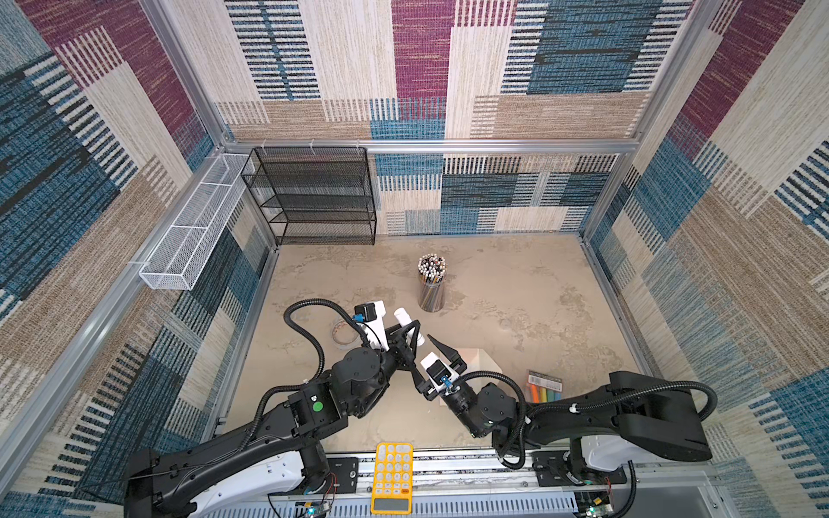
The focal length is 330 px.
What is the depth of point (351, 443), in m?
0.80
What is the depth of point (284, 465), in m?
0.61
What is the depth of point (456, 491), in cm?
73.9
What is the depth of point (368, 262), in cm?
116.4
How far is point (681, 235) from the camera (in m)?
0.82
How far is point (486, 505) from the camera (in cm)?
71.6
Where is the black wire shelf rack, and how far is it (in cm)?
(304, 196), 111.7 cm
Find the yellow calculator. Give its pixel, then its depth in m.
(393, 491), 0.717 m
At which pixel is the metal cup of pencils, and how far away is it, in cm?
(431, 267), 89.3 cm
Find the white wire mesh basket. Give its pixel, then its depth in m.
(177, 261), 0.713 m
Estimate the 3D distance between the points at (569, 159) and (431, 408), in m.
0.85
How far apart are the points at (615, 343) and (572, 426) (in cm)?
56.3
